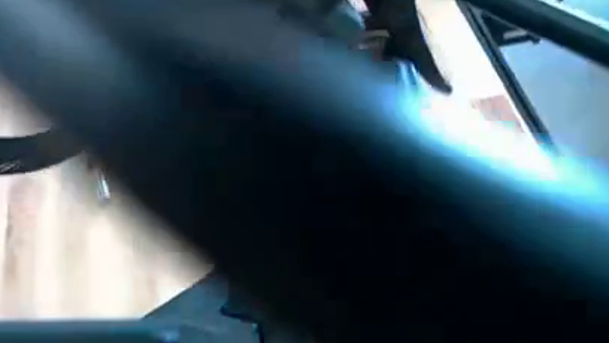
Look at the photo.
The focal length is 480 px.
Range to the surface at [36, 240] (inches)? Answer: 17.6
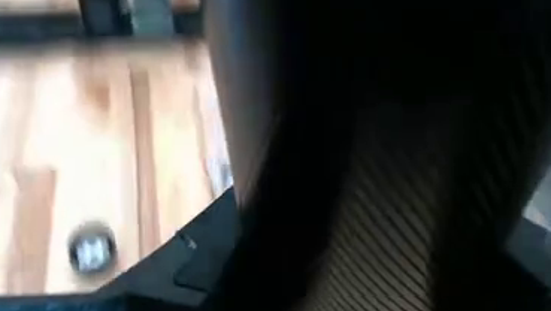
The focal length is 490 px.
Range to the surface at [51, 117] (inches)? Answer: 20.3
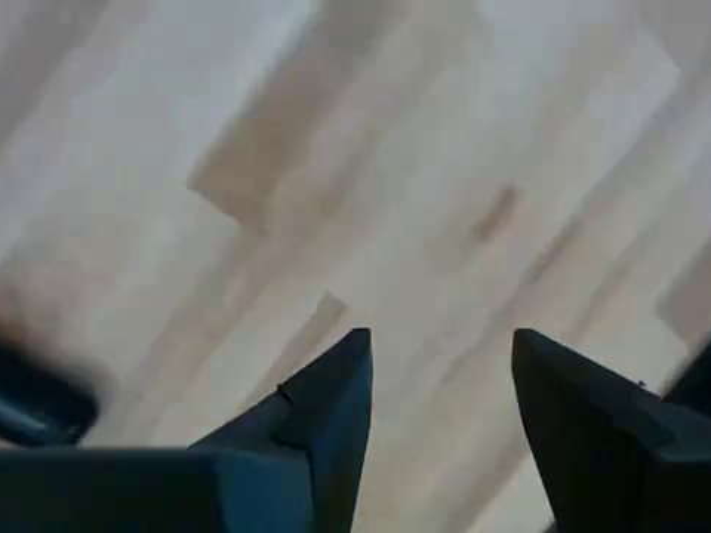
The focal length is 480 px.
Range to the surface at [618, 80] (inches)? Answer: 9.9
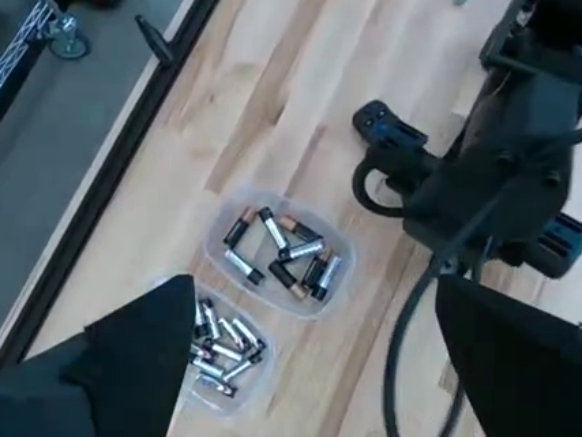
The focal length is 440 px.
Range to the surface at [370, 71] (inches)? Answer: 20.5
